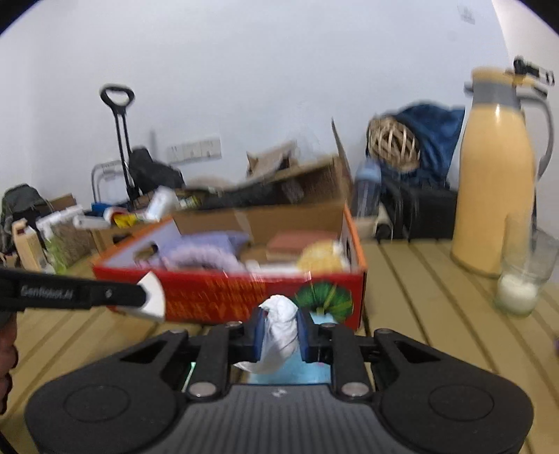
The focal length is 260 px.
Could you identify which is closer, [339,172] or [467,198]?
[467,198]

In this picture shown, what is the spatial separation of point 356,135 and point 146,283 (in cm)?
93.0

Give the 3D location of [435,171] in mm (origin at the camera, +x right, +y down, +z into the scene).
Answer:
(492, -259, 694)

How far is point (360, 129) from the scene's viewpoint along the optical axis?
0.877 meters

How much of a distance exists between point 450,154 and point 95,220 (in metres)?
1.029

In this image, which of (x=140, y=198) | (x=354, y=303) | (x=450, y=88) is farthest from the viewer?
(x=450, y=88)

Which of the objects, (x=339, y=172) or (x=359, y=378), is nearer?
(x=359, y=378)

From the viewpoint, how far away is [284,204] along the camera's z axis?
641 millimetres

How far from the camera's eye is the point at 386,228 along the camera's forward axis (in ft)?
1.573

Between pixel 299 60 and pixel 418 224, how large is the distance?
31.00 inches

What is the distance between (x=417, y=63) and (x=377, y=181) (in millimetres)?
673

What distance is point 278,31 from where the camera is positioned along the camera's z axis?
2.452ft

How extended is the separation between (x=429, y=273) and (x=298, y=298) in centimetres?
21.9

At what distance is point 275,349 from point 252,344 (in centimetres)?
4.6

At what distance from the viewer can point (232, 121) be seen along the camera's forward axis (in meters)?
0.926

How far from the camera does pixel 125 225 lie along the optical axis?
1.671ft

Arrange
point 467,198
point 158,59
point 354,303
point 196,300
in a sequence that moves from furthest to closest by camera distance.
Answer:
point 158,59 → point 467,198 → point 196,300 → point 354,303

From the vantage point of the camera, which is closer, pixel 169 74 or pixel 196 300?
pixel 196 300

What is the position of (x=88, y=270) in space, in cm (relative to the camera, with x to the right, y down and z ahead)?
(-40.9, 3.7, 44.5)

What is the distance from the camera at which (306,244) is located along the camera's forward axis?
37.9cm

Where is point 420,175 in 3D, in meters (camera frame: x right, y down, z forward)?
(0.443, -0.243, 0.713)

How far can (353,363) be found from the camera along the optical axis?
6.9 cm

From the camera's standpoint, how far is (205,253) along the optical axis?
0.272 m
